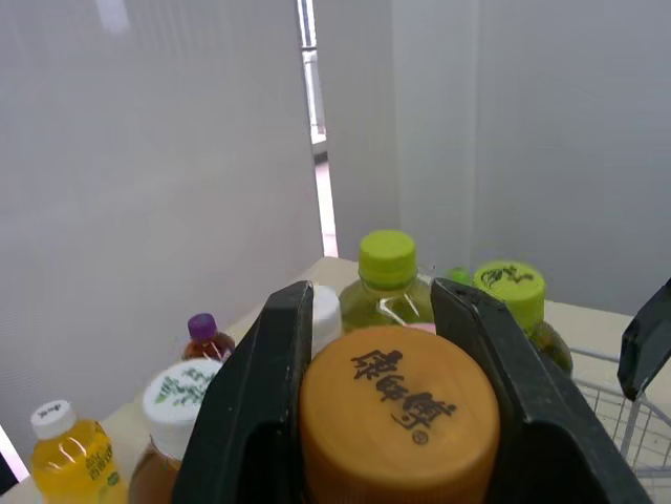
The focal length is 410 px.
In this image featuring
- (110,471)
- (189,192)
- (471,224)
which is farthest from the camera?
(471,224)

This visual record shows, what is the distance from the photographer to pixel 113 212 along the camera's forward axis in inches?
23.92

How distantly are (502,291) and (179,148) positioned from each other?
0.609 m

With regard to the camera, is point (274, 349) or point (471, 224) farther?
point (471, 224)

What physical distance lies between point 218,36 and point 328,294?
64.1 centimetres

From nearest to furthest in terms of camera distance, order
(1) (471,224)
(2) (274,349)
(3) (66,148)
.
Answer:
(2) (274,349)
(3) (66,148)
(1) (471,224)

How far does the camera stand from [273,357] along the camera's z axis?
0.221 feet

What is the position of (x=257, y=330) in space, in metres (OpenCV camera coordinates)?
(-0.014, 0.014, 0.074)

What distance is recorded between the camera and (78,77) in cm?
53.0

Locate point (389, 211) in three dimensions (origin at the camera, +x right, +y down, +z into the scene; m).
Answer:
(0.120, -0.094, 0.923)

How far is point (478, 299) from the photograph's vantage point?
0.080 metres

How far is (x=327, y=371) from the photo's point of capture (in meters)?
0.068

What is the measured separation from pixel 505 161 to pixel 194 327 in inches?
27.07

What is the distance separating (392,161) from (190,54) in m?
0.429

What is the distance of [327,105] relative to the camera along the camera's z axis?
0.898 m

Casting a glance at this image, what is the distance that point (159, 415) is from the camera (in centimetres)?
13.7

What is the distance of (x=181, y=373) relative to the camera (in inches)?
6.00

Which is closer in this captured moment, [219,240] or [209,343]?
[209,343]

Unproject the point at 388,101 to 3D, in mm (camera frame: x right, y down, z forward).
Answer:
(105, -304, 821)

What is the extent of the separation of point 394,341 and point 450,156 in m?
0.842

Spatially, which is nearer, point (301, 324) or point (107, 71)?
point (301, 324)

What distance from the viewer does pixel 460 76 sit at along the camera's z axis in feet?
2.602

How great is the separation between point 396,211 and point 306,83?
328mm
